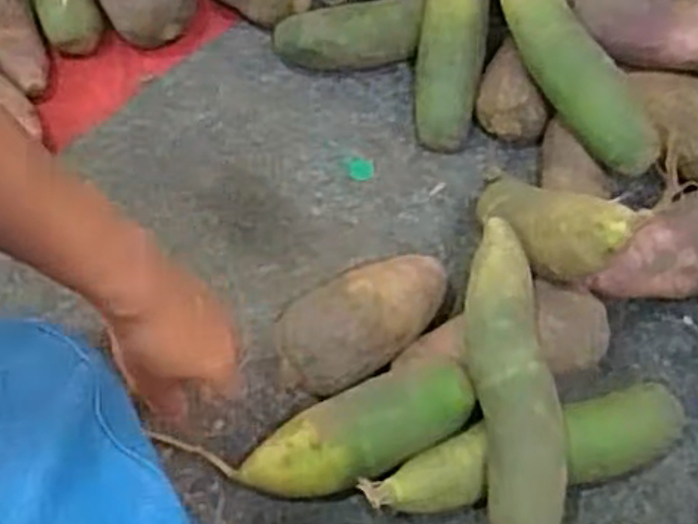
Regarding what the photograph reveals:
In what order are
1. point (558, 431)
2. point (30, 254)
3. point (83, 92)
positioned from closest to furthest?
1. point (30, 254)
2. point (558, 431)
3. point (83, 92)

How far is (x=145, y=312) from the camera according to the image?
48.6 cm

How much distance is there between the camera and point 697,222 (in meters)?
0.665

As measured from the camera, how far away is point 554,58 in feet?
2.230

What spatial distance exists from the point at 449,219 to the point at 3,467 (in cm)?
49.3

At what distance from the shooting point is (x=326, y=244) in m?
0.744

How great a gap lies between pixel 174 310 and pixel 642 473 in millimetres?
363

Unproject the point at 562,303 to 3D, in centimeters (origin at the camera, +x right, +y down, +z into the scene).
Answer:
(15.3, 3.0, 64.3)

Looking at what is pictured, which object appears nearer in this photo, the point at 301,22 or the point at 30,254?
the point at 30,254

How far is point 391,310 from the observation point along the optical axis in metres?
0.654

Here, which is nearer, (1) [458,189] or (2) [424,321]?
(2) [424,321]

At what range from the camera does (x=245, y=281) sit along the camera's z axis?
0.727 metres

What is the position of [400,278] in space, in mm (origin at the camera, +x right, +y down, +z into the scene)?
(38, 12, 662)

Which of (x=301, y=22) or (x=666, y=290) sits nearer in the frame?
(x=666, y=290)

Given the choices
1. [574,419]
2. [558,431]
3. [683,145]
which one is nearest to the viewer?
[558,431]

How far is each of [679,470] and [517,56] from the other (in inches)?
13.72

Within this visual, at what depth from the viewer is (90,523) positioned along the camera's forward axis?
0.953 feet

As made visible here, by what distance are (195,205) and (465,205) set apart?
22.4 centimetres

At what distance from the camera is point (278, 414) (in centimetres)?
69.2

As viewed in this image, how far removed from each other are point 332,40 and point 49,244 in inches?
16.12

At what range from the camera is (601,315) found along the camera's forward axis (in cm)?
64.7

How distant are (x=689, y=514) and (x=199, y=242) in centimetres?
42.8

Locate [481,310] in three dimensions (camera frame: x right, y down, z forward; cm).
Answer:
(8.8, 3.2, 59.9)
